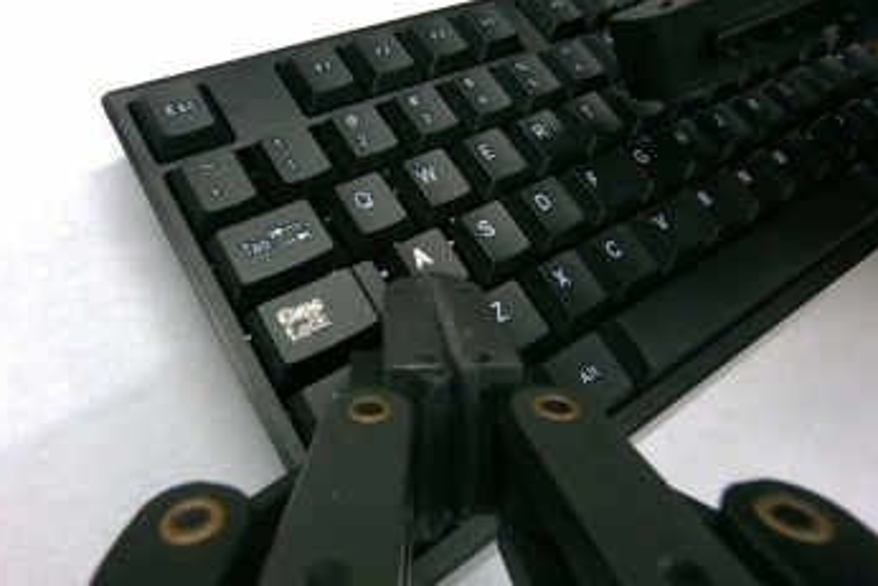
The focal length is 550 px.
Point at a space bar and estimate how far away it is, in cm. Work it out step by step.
Position in the image: (686, 313)
Opposite edges: (725, 246), (762, 301)
Apparent size = √((762 − 725)² + (301 − 246)²) = 66 px
True size ≈ 1.7 cm
Depth = focal length × true size / apparent size = 550 × 1.7 / 66 = 14.2 cm
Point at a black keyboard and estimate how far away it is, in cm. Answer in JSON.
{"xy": [425, 143], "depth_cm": 14.0}
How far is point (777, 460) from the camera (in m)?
0.14
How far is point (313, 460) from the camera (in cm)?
6.0
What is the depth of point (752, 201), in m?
0.15
